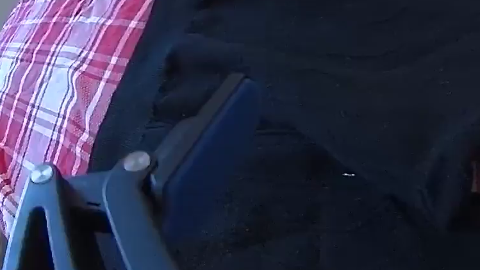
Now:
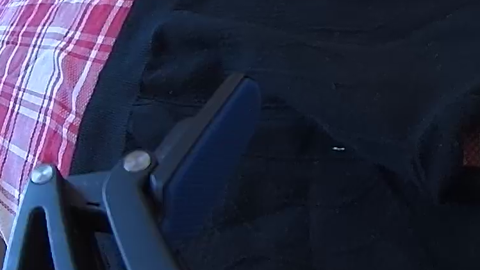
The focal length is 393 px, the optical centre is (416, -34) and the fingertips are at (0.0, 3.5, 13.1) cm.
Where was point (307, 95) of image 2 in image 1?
[317, 122]
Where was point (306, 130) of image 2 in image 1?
[316, 156]
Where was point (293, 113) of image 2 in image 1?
[303, 139]
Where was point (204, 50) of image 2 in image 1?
[216, 74]
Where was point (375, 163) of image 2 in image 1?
[384, 191]
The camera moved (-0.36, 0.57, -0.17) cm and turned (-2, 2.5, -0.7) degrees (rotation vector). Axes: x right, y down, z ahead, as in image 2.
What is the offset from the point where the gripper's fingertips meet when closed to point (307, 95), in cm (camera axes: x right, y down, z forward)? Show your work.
In image 1: (317, 122)
Lens distortion: too large to triangulate
Depth by eye ≈ 16.7 cm
Right of the camera ≈ -4.9 cm
Down from the camera ≈ 5.9 cm
Offset = (right, down, depth) − fingertips = (-4.9, 5.9, 16.7) − (0.0, 3.5, 13.1) = (-4.9, 2.4, 3.6) cm
Would the fingertips close on that exact spot? no
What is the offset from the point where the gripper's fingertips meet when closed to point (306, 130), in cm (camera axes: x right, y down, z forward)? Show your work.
In image 1: (316, 156)
Lens distortion: too large to triangulate
Depth by eye ≈ 16.8 cm
Right of the camera ≈ -5.2 cm
Down from the camera ≈ 7.7 cm
Offset = (right, down, depth) − fingertips = (-5.2, 7.7, 16.8) − (0.0, 3.5, 13.1) = (-5.2, 4.2, 3.7) cm
Would the fingertips close on that exact spot? no
